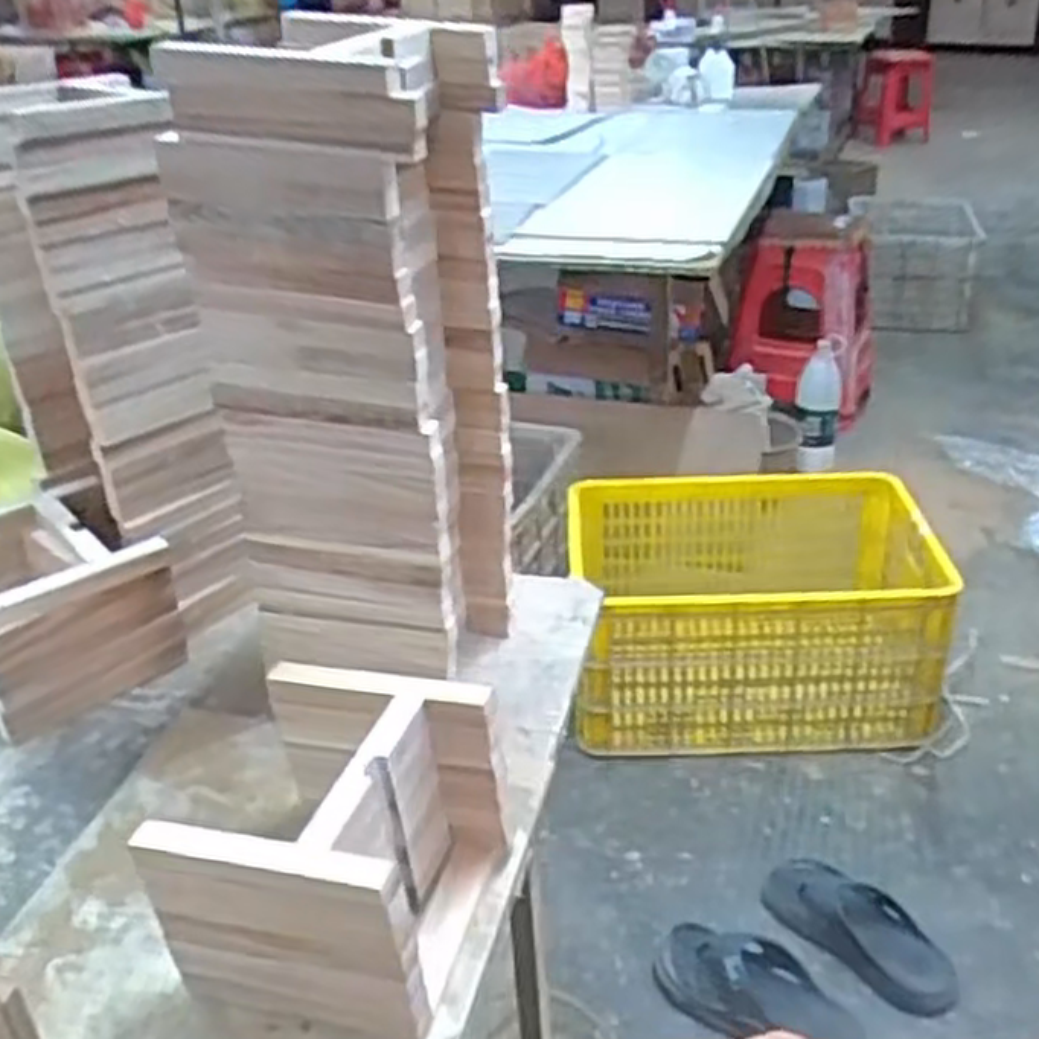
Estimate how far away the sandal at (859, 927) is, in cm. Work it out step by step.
Opposite edges: (775, 867), (957, 1003)
Actual size ≈ 29.9 cm
Size in pixels = √((957 - 775)² + (1003 - 867)²) = 227 px
Focal length ≈ 1100 px
Depth = focal length · actual size / size in pixels = 1100 · 29.9 / 227 = 144.9 cm
